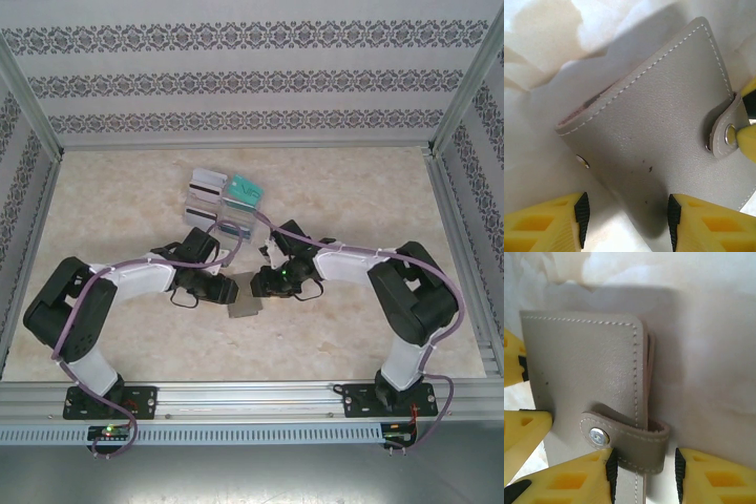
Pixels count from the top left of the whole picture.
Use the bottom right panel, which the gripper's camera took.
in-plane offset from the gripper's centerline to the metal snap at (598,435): Left: 2.2 centimeters / up: 0.9 centimeters.
